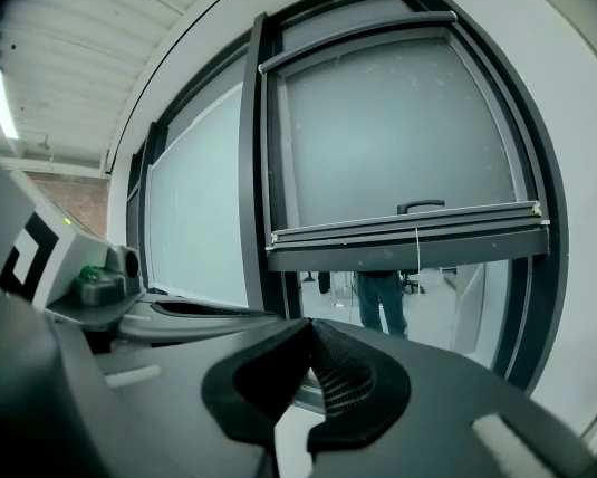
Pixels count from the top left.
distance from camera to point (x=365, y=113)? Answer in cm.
53.1 cm.
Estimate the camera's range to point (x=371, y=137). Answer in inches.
21.1 in.
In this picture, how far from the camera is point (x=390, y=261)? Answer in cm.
48.1 cm.
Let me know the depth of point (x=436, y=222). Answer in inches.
15.5 in.
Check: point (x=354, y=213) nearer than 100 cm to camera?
Yes.
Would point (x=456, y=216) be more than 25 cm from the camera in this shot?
Yes.
